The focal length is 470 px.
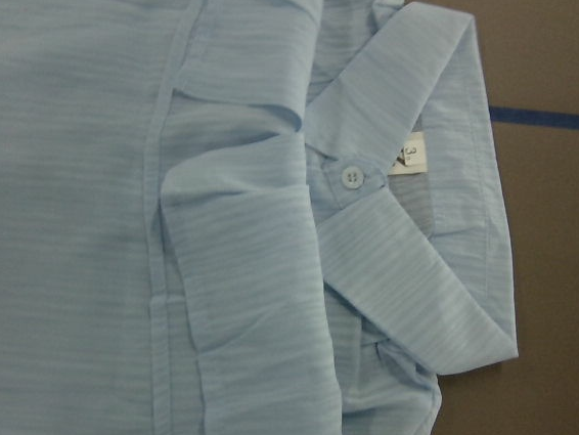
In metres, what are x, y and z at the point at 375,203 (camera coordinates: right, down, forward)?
(0.045, -0.007, 0.247)

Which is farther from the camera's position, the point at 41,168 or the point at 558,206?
the point at 558,206

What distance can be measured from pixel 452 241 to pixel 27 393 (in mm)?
215

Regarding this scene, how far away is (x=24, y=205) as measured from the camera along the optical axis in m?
0.230

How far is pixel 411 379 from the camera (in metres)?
0.226

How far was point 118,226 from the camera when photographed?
23.0 centimetres

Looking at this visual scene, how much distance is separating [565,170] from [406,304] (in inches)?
4.92

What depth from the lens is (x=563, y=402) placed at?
0.762ft

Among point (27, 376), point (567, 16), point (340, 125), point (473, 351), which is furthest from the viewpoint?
point (567, 16)

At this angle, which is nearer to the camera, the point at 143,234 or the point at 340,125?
the point at 143,234

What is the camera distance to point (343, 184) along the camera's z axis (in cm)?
24.9

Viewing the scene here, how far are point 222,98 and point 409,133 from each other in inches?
4.06

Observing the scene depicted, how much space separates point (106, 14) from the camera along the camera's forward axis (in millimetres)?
263

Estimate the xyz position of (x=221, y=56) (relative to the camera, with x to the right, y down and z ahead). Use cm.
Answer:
(-3.7, -8.8, 26.0)

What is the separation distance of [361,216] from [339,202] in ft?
0.045

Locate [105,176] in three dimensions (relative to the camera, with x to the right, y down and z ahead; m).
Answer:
(-0.092, -0.020, 0.236)

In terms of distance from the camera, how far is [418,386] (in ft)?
0.740

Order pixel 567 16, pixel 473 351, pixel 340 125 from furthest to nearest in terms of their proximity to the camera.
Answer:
pixel 567 16 → pixel 340 125 → pixel 473 351

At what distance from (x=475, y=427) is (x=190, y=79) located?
0.746 feet

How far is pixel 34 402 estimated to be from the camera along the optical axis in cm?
20.6

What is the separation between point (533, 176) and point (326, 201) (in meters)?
0.119

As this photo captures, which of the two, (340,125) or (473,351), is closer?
(473,351)

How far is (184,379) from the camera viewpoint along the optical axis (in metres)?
0.217
